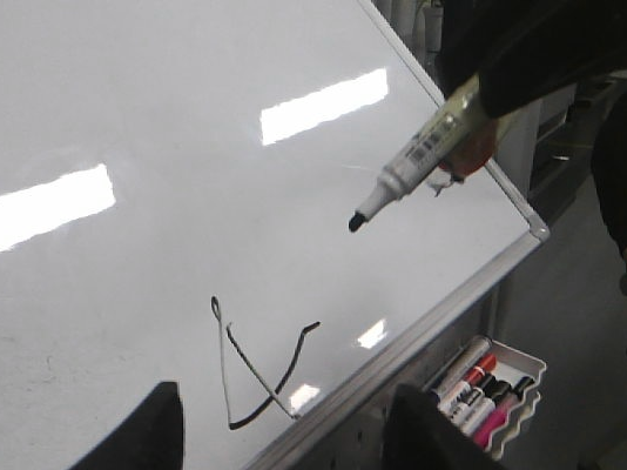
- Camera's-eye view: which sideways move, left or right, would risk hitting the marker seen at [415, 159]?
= right
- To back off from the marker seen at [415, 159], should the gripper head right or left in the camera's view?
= left
